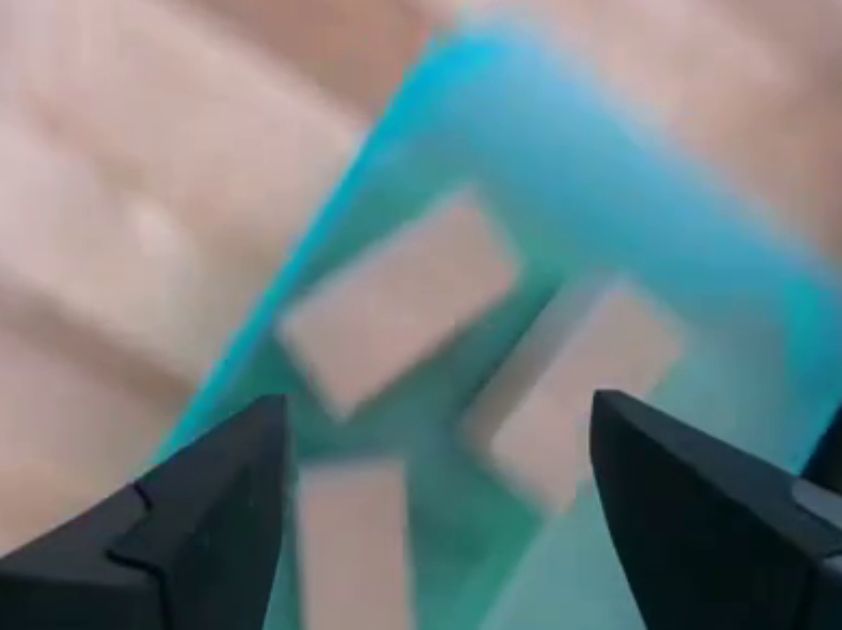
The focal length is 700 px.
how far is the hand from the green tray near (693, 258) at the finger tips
Roughly 15.7 cm
